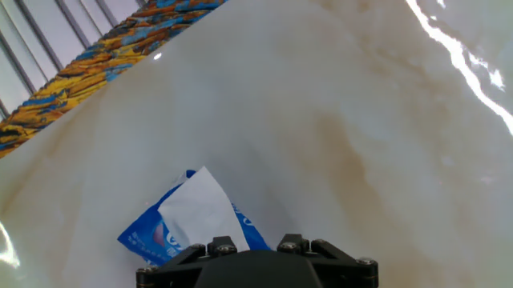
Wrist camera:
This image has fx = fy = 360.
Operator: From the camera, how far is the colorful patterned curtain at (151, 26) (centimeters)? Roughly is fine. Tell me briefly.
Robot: I'd estimate 41 cm.
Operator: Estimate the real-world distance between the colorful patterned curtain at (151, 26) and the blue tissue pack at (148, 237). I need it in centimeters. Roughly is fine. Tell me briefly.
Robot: The distance is about 24 cm.
